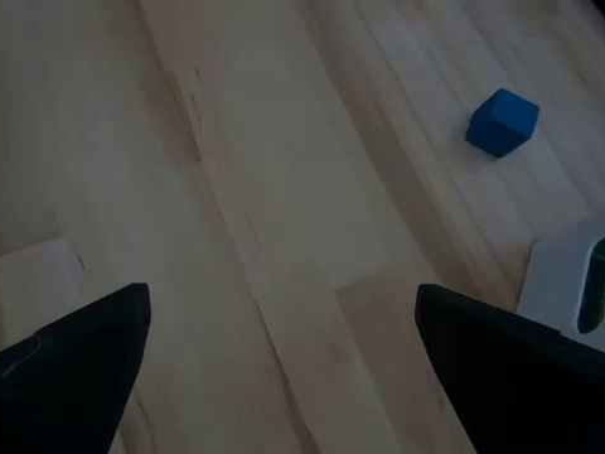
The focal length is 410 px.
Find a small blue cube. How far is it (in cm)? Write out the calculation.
Pixel: (506, 115)
Edges: (476, 111), (529, 137)
Size in the image = sqrt((529 - 476)^2 + (137 - 111)^2) = 59 px
Actual size ≈ 3.9 cm
Depth = focal length * actual size / size in the image = 410 * 3.9 / 59 = 27.1 cm
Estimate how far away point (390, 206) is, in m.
0.272
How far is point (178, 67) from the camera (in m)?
0.283
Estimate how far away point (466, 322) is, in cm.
8.5
